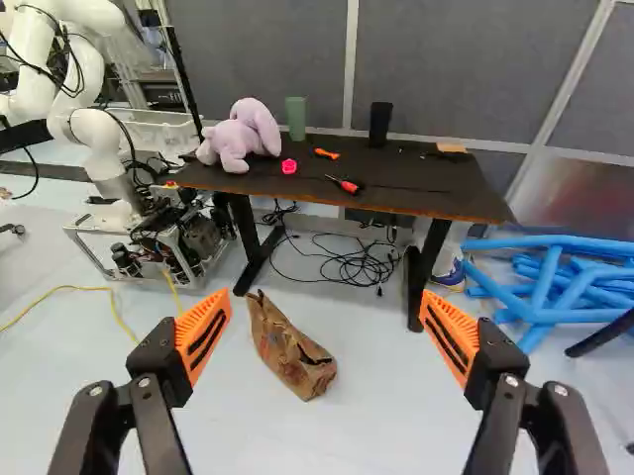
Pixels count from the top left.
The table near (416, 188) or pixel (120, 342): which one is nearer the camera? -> It's the table near (416, 188).
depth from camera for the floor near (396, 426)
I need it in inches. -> The floor near (396, 426) sits about 31.6 inches away.
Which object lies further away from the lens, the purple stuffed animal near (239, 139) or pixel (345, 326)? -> Pixel (345, 326) is further.
